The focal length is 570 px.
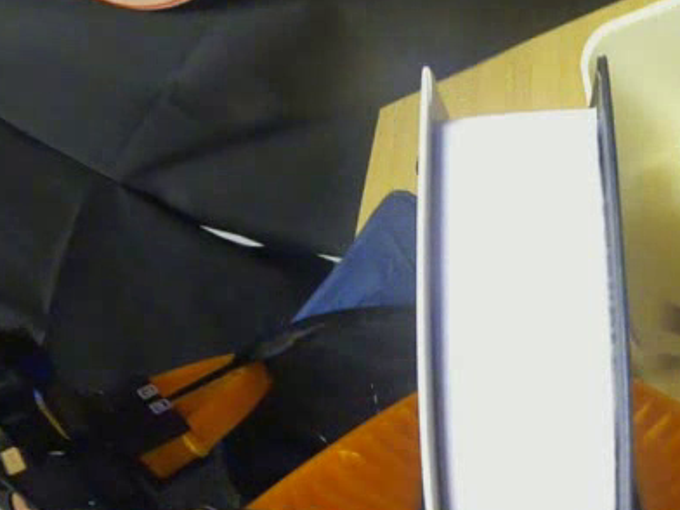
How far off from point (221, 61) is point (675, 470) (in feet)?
2.27

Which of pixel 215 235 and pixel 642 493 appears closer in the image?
pixel 642 493

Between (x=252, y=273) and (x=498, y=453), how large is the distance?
38.18 inches

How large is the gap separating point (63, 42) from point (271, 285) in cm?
63.0

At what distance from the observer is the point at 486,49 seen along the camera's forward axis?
25.10 inches

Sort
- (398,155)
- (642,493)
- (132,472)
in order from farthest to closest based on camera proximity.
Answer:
1. (398,155)
2. (132,472)
3. (642,493)

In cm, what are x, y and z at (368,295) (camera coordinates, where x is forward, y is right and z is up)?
(58.9, 2.9, -4.9)

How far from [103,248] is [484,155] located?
0.92m

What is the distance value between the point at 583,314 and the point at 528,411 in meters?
0.03

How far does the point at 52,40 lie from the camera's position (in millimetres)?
591

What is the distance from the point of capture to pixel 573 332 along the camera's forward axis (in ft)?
0.34

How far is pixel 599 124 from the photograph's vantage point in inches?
4.06

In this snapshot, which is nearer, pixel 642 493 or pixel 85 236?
pixel 642 493

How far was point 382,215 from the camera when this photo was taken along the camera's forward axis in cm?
59.7

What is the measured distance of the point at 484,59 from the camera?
2.195ft

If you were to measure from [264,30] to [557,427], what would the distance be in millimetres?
611

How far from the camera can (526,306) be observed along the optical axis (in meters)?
0.11

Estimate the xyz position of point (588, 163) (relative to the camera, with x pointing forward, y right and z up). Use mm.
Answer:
(105, 51, 21)

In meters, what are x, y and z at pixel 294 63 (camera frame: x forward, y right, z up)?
(0.672, -0.068, 0.269)

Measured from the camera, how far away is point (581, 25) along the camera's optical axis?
1.848 ft

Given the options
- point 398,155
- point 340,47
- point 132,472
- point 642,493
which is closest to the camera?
point 642,493

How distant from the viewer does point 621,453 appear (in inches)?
3.61

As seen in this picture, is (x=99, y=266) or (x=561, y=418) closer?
(x=561, y=418)
